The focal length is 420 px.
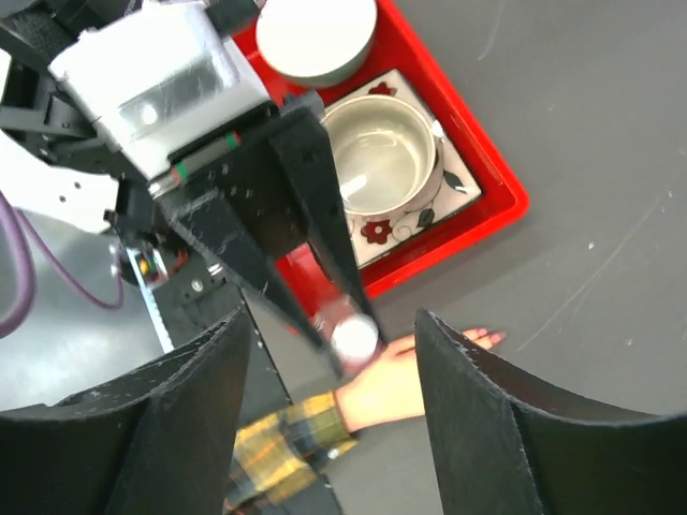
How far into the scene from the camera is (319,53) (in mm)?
522

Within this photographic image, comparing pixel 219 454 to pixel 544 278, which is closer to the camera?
pixel 219 454

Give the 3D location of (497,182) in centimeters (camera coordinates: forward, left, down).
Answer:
(45.7, -16.8, -8.5)

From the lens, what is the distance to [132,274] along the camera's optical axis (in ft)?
1.948

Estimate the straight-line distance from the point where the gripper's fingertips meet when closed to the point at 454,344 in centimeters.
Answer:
5.2

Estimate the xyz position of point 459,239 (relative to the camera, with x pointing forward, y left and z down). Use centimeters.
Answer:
(43.9, -12.2, -2.2)

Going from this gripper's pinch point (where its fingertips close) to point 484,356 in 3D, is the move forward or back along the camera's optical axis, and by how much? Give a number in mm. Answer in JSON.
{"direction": "back", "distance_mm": 48}

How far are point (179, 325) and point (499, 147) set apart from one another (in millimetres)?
477

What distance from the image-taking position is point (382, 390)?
1.510 ft

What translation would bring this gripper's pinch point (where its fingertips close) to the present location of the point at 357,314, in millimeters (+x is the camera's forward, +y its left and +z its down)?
(51, -11, 5)

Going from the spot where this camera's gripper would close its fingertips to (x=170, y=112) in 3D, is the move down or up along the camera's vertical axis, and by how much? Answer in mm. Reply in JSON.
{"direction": "up", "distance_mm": 65}

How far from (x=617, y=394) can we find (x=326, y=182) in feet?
1.454

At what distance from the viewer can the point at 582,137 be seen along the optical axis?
0.512m

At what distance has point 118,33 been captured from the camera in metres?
0.110

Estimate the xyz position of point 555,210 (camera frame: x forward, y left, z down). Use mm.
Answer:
(501, -254, -60)

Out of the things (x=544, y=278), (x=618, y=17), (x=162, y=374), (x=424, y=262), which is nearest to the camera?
(x=162, y=374)

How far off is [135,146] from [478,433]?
148 mm

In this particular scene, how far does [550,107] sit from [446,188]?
177 millimetres

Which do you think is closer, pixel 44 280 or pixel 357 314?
pixel 357 314

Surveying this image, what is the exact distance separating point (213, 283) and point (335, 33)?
35.7 cm

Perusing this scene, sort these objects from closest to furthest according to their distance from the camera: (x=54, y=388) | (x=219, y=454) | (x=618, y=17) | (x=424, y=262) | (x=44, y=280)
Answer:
(x=219, y=454), (x=424, y=262), (x=618, y=17), (x=54, y=388), (x=44, y=280)

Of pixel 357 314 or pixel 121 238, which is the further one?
pixel 121 238

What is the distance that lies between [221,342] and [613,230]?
1.684 feet

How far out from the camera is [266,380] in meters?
0.527

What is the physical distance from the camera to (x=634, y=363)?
45.3 cm

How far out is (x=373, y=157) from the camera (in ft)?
1.711

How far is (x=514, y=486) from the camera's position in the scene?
66mm
